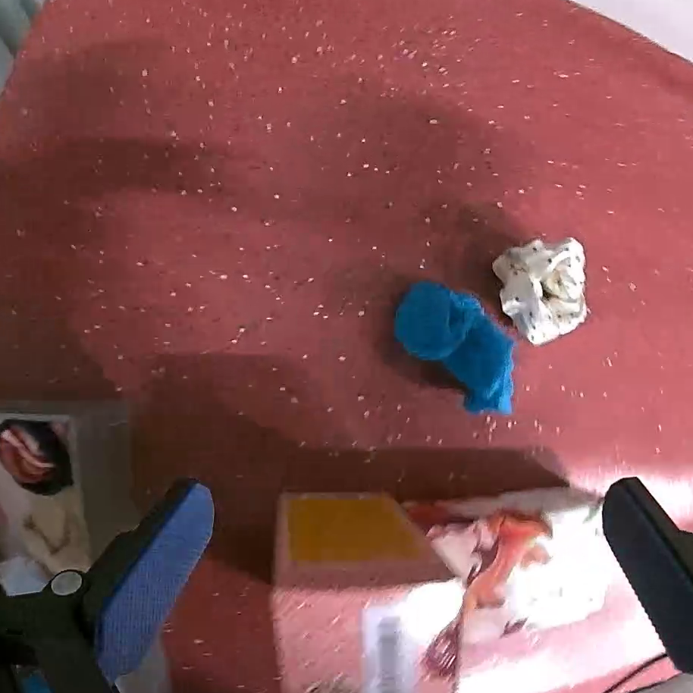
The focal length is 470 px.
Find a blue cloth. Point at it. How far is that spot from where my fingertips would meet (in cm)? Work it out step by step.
Where the fingertips would meet: pixel (406, 470), depth ≈ 13.1 cm
Blue cloth: pixel (446, 327), depth ≈ 27.6 cm
Forward = object depth - fingertip depth = 27.6 - 13.1 = 14.5 cm
Right of the fingertips ≈ 2.3 cm
Down from the fingertips ≈ -4.8 cm
Straight-line distance = √(forward² + right² + down²) = √(14.5² + 2.3² + (-4.8)²) = 15.4 cm
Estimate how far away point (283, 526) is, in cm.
23.3
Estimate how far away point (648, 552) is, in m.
0.08
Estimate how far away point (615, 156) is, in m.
0.38
